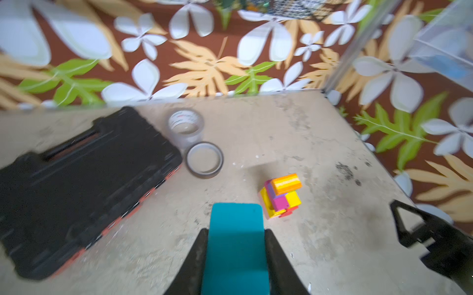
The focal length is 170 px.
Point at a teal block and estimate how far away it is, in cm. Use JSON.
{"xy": [235, 272], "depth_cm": 7.5}
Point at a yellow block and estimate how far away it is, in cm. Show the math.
Pixel: (263, 193)
Edges: (261, 195), (279, 215)
Apparent size = √((279 - 261)² + (215 - 195)²) = 27 px
True size ≈ 5.5 cm
Distance from the camera = focal length × true size / apparent size = 170 × 5.5 / 27 = 34.6 cm
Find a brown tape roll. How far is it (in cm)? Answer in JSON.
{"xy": [202, 174], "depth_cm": 38.4}
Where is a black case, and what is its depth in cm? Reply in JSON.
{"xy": [71, 189], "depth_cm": 27.6}
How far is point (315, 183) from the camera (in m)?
0.455
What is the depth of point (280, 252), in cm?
7.5
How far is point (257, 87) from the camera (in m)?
0.630
